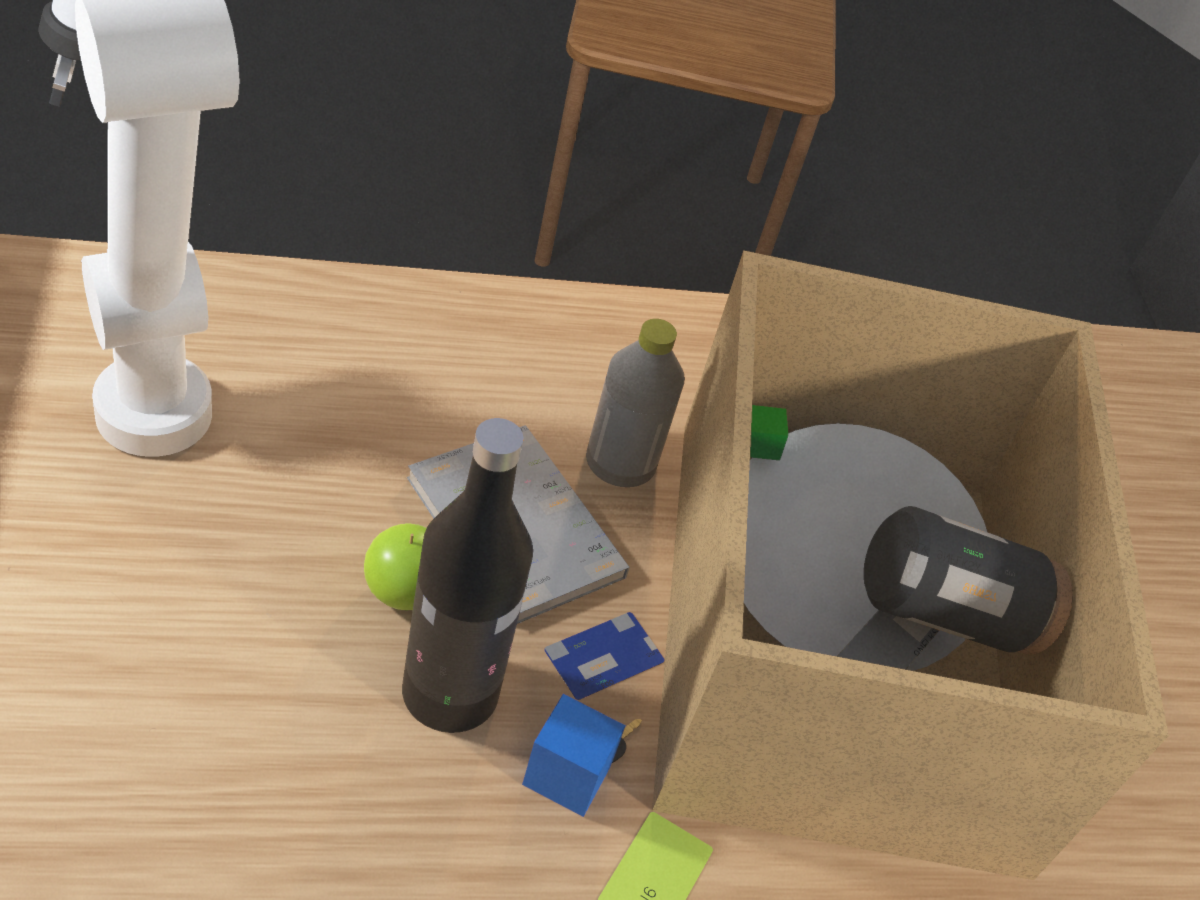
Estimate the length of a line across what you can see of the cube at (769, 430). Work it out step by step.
Real span ≈ 4.3 cm
Edge pixels: (767, 458), (771, 407)
Span in pixels = sqrt((771 - 767)^2 + (458 - 407)^2) = 51 px
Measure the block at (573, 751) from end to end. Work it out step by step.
Real span ≈ 7.6 cm
Edge pixels: (549, 798), (595, 710)
Span in pixels = sqrt((595 - 549)^2 + (798 - 710)^2) = 99 px
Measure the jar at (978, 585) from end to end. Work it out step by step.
Real span ≈ 15.8 cm
Edge pixels: (868, 548), (1068, 615)
Span in pixels = sqrt((1068 - 868)^2 + (615 - 548)^2) = 211 px
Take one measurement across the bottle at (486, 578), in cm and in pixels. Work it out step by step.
Real span ≈ 7.3 cm
Edge pixels: (420, 563), (525, 587)
Span in pixels = sqrt((525 - 420)^2 + (587 - 563)^2) = 108 px
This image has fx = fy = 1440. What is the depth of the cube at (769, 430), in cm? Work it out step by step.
Distance from the camera = focal length * real span / span in pixels = 1440 * 4.3 / 51 = 121.4 cm
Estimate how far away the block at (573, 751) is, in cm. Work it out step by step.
Distance from the camera = focal length * real span / span in pixels = 1440 * 7.6 / 99 = 110.5 cm
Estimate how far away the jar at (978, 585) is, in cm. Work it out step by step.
Distance from the camera = focal length * real span / span in pixels = 1440 * 15.8 / 211 = 107.8 cm
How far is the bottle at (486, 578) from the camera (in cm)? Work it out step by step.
Distance from the camera = focal length * real span / span in pixels = 1440 * 7.3 / 108 = 97.3 cm
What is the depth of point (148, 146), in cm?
91.9
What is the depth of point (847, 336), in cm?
123.2
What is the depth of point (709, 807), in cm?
107.3
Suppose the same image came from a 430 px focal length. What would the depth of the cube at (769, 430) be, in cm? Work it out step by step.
Distance from the camera = focal length * real span / span in pixels = 430 * 4.3 / 51 = 36.3 cm
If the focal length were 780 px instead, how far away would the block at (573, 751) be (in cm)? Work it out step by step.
Distance from the camera = focal length * real span / span in pixels = 780 * 7.6 / 99 = 59.9 cm
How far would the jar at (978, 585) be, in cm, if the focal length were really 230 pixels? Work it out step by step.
Distance from the camera = focal length * real span / span in pixels = 230 * 15.8 / 211 = 17.2 cm
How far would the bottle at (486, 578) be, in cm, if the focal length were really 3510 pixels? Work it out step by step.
Distance from the camera = focal length * real span / span in pixels = 3510 * 7.3 / 108 = 237.2 cm
